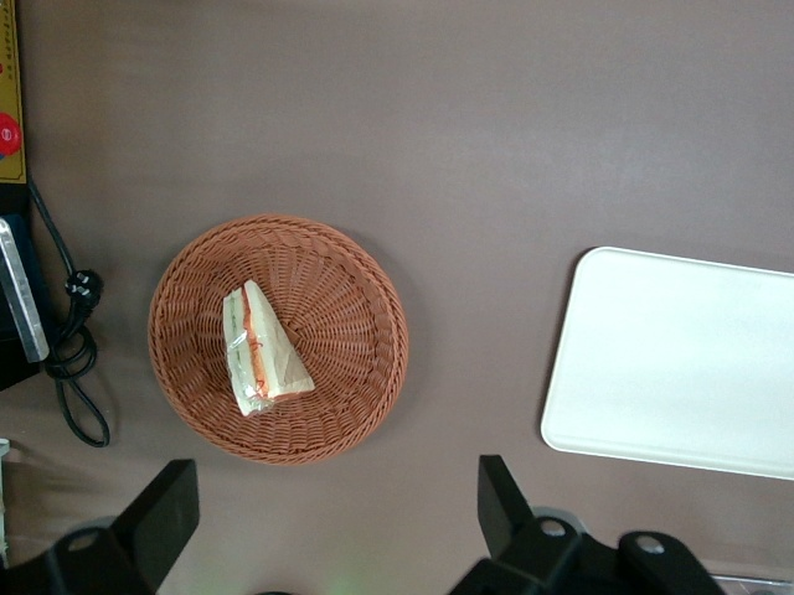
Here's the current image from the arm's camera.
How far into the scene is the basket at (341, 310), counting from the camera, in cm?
Approximately 56.8cm

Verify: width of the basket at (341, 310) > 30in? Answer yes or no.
No

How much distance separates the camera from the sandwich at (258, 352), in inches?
Approximately 19.5in

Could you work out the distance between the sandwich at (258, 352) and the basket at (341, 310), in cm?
Approximately 11.4cm

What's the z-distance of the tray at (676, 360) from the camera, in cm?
Approximately 59.6cm

